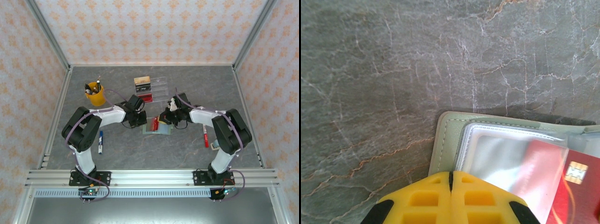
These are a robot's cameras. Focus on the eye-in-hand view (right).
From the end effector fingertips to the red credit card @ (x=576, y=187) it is 70mm.
